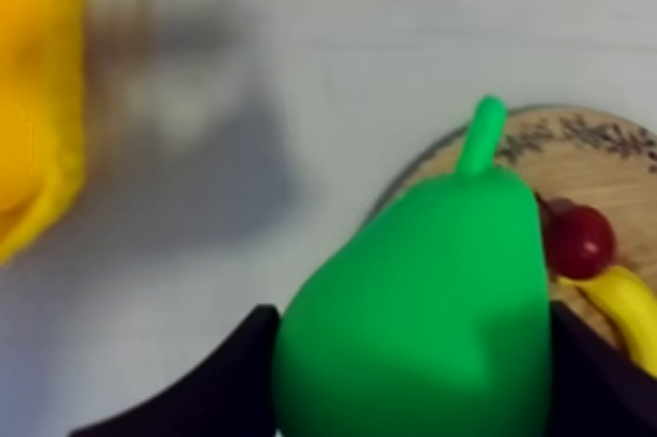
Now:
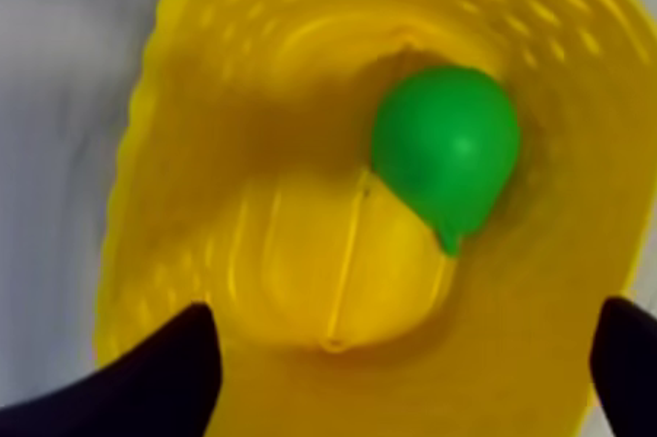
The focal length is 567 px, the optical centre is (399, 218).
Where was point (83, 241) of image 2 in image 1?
out of view
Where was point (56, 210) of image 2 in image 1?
out of view
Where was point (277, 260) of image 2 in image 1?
out of view
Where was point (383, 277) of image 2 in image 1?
[11, 166]
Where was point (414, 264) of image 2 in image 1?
[28, 149]
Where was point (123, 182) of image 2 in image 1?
out of view
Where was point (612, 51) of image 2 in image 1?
out of view
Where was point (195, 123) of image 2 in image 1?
out of view
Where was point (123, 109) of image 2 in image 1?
out of view
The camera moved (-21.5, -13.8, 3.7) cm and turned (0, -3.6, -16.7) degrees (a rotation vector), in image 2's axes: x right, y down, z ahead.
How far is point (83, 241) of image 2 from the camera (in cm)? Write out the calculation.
Same point in image 1: out of view, so can't triangulate
Estimated depth ≈ 27.2 cm
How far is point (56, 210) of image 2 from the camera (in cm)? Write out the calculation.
Same point in image 1: out of view, so can't triangulate
Estimated depth ≈ 26.7 cm
